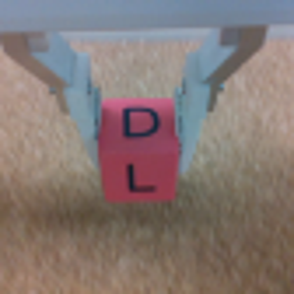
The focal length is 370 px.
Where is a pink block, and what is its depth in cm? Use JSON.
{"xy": [138, 152], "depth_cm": 16.5}
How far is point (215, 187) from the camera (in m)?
0.206
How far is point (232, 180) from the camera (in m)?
0.209
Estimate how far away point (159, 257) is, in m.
0.177
